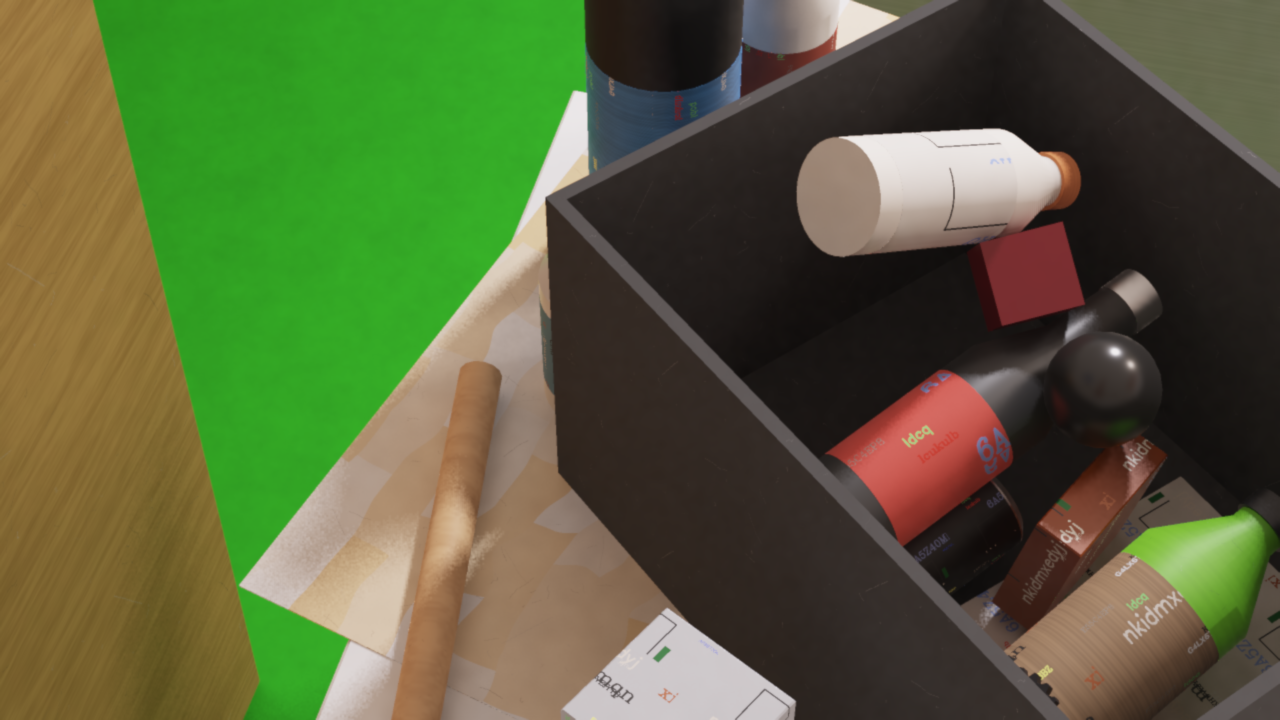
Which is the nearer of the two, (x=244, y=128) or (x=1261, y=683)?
(x=1261, y=683)

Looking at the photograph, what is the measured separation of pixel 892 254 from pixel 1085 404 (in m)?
0.247

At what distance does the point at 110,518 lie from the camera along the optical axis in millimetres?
1728

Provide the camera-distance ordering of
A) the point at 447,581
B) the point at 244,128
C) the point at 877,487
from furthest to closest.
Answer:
the point at 244,128 > the point at 447,581 > the point at 877,487

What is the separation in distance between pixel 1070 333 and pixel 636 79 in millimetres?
273

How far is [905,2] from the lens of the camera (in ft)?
5.644

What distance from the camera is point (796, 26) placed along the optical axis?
1.283 meters

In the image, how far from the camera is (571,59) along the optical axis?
275.6 centimetres

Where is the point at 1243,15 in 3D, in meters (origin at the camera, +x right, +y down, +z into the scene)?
(0.446, -0.254, 1.647)

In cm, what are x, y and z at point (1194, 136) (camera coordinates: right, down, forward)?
(27.8, -11.2, 111.7)

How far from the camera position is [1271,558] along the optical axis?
1204mm

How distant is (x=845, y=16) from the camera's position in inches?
58.74

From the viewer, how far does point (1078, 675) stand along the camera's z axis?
3.397 feet

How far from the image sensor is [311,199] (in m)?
2.602

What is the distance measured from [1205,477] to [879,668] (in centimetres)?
32.2

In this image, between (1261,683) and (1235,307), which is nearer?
(1261,683)

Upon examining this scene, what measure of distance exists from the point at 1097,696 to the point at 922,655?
0.396 ft
